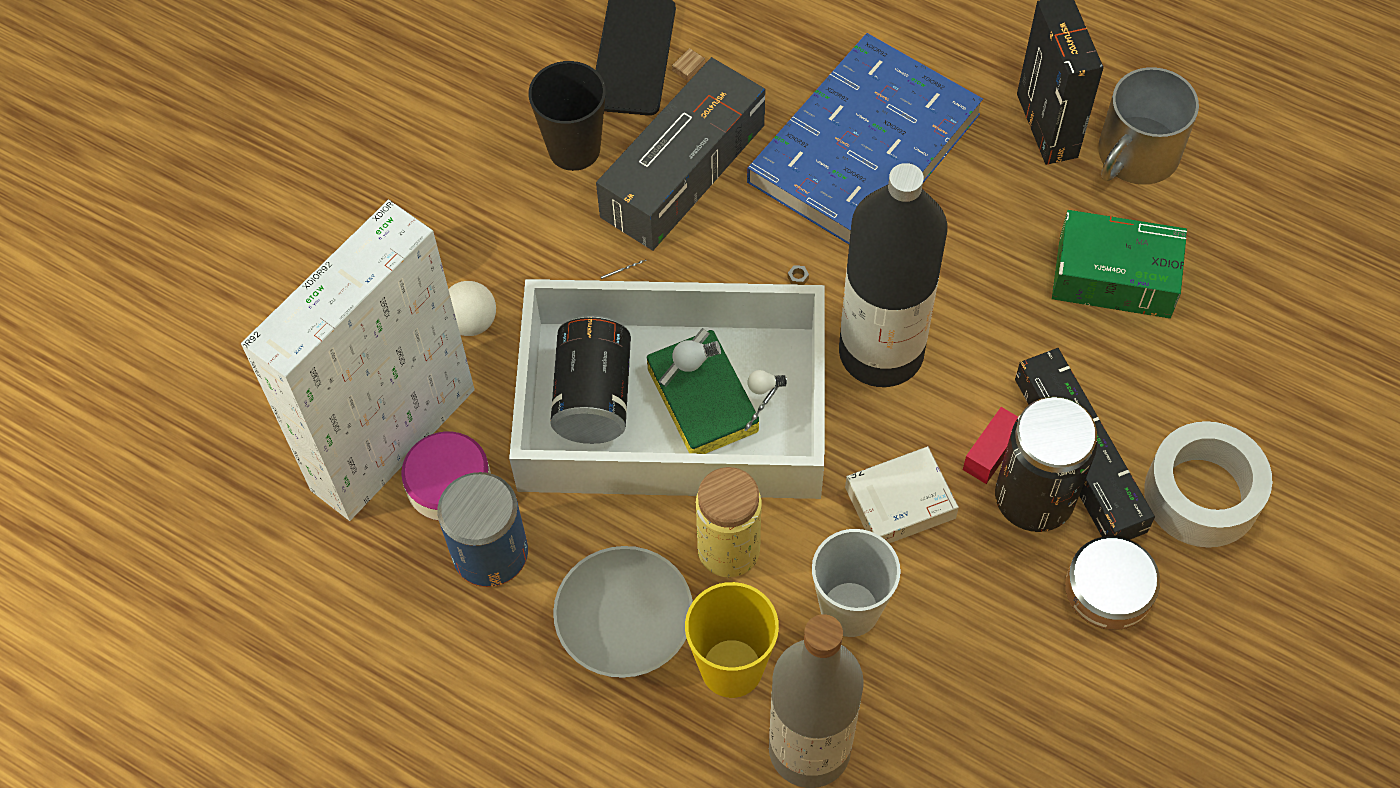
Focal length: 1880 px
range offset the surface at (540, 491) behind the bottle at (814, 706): 0.32 meters
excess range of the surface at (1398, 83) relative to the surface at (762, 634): 0.34 meters
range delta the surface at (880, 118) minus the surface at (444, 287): 0.30 meters
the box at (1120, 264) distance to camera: 1.91 meters
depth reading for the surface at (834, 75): 2.05 meters
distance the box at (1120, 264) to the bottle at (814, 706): 0.63 meters
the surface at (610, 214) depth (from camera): 1.98 meters
